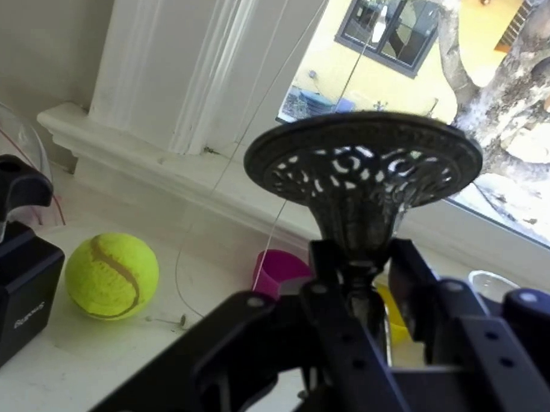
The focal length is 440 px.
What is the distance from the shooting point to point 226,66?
0.430m

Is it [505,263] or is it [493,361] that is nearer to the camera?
[493,361]

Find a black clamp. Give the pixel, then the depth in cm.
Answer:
[16,292], 24.0 cm

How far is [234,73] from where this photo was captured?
0.452 m

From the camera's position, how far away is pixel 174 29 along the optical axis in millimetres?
400

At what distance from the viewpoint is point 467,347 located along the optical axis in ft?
0.307

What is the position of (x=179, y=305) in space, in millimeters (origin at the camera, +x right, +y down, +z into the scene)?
(-81, 84, 373)

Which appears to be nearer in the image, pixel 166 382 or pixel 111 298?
pixel 166 382

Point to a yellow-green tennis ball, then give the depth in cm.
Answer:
(112,276), 30.1 cm

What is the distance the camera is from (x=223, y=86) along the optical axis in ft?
1.475

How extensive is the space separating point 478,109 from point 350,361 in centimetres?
46.9

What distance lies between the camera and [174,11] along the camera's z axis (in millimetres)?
392

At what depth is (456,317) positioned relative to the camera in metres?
0.104

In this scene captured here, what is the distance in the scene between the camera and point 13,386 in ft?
0.862

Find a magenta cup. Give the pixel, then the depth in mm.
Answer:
[276, 269], 445 mm

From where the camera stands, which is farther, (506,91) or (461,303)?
(506,91)

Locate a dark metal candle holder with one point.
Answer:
[354,222]

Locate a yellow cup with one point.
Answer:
(396, 319)

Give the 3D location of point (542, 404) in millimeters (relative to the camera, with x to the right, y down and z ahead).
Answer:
(46, 34, 74)

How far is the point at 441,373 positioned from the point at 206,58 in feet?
1.229

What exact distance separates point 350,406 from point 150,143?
413 mm

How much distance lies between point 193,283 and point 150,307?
53mm
